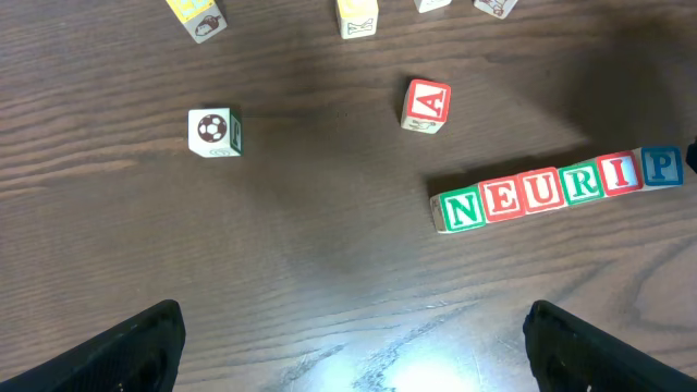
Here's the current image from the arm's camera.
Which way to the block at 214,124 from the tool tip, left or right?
left
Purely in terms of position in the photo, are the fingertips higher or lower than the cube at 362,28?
lower
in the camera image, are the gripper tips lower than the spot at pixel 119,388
no
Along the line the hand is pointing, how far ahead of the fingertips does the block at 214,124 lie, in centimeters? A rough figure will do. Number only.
18
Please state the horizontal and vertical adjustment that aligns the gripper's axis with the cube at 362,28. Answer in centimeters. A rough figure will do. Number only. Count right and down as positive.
[1, -7]
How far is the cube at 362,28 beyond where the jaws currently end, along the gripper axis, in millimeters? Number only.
244
